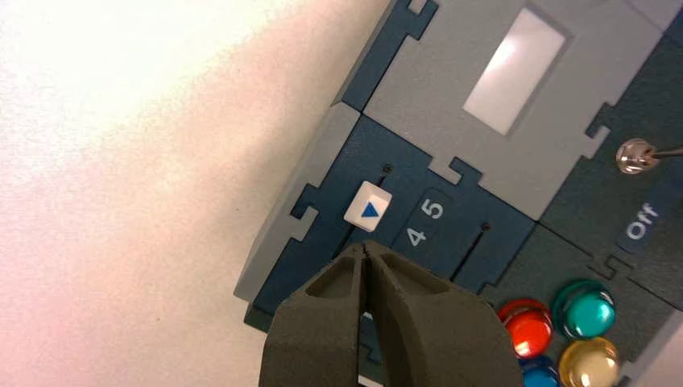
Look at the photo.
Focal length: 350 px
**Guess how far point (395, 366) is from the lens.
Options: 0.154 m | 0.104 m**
0.104 m

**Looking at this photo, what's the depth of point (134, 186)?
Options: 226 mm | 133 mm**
226 mm

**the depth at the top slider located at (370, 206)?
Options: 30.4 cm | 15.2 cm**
15.2 cm

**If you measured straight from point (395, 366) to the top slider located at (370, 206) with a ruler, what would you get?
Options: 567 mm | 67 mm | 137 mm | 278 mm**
67 mm

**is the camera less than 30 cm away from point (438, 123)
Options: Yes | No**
Yes

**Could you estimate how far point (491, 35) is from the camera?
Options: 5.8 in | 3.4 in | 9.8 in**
5.8 in

